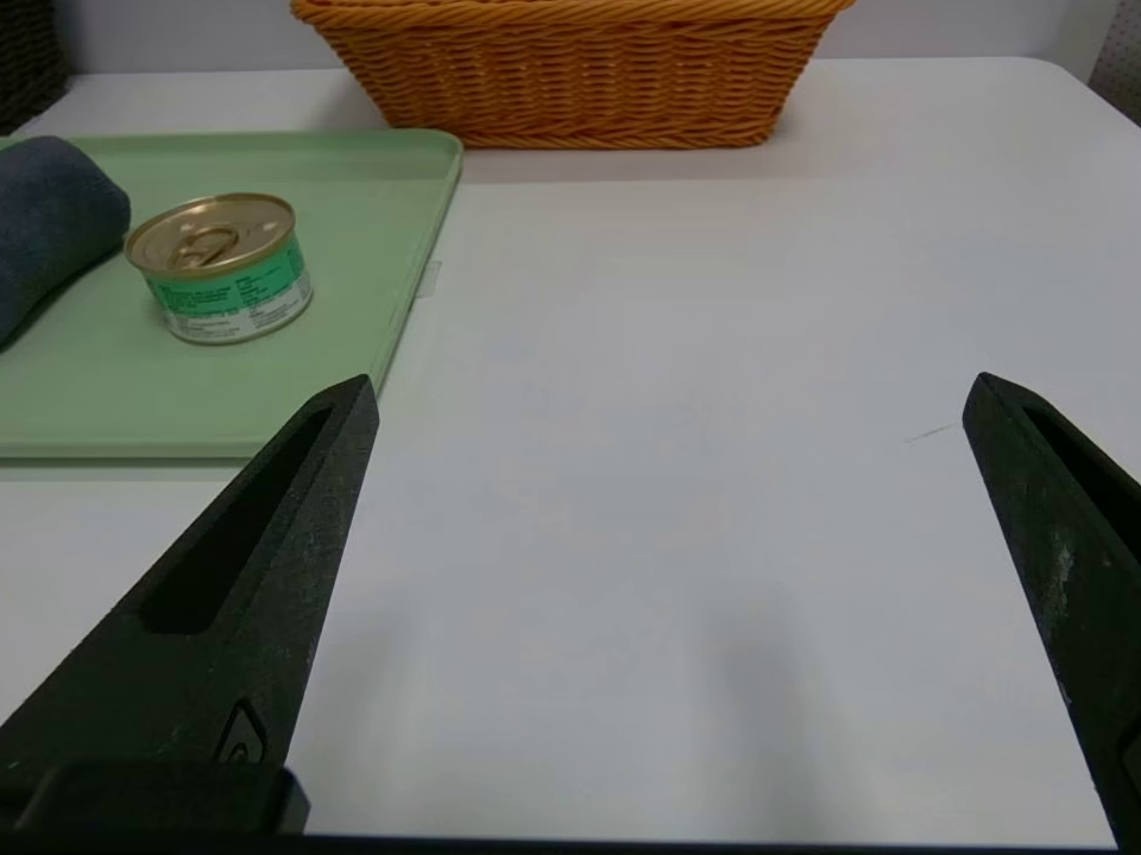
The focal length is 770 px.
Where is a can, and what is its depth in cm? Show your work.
Pixel: (212, 251)
Endpoints: (149, 287), (299, 251)
Size in the image = sqrt((299 - 149)**2 + (287 - 251)**2) = 154 px
True size ~ 5.7 cm
Depth = focal length * true size / size in the image = 770 * 5.7 / 154 = 28.5 cm
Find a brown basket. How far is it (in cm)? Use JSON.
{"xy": [514, 73], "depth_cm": 40.9}
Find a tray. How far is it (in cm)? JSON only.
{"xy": [101, 390], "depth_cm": 29.3}
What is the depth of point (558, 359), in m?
0.30
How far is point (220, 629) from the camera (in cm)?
7.2
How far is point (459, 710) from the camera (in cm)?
19.5
